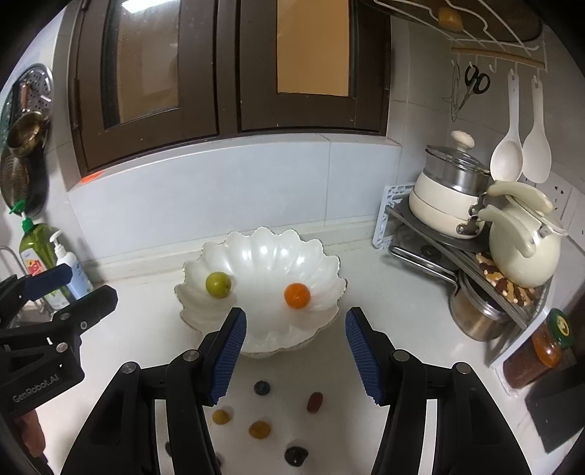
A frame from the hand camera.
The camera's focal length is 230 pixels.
Should the orange fruit seen at column 297, row 296 go down or up in the frame in order to reach the blueberry seen at column 260, row 388?
down
As seen in the frame, should the blueberry seen at column 260, row 388 be carried up or down to reach the green fruit seen at column 218, row 282?
up
Is the orange fruit seen at column 297, row 296 wider than what fits between fingers that open to 8 cm?
no
